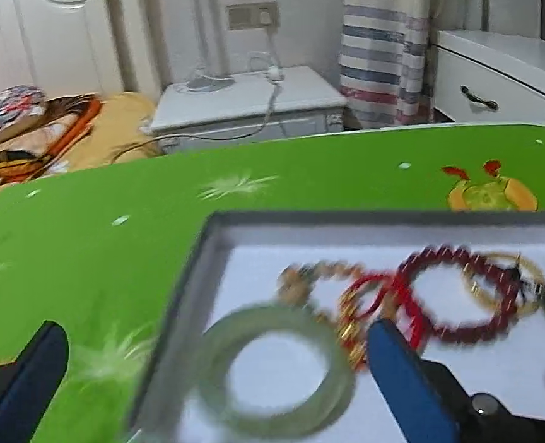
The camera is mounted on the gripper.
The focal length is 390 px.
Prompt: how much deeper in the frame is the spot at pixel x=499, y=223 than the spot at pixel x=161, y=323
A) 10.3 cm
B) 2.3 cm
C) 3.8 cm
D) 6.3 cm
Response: D) 6.3 cm

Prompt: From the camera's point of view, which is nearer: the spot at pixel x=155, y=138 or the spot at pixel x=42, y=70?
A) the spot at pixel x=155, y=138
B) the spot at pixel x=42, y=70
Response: A) the spot at pixel x=155, y=138

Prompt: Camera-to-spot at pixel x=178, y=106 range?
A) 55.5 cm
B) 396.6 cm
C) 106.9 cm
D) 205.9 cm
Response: C) 106.9 cm

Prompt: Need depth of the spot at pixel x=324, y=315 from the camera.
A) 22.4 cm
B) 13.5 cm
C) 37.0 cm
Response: A) 22.4 cm

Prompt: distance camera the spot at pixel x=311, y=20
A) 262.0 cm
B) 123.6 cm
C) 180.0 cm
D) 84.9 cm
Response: B) 123.6 cm

